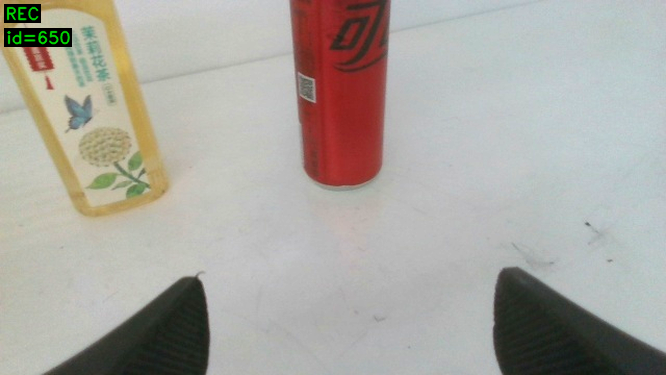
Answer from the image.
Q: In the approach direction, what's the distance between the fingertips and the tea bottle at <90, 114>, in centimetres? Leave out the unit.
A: 15.9
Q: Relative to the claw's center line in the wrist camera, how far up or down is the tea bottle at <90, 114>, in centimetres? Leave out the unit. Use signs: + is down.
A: -1.6
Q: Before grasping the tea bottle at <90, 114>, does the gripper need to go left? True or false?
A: True.
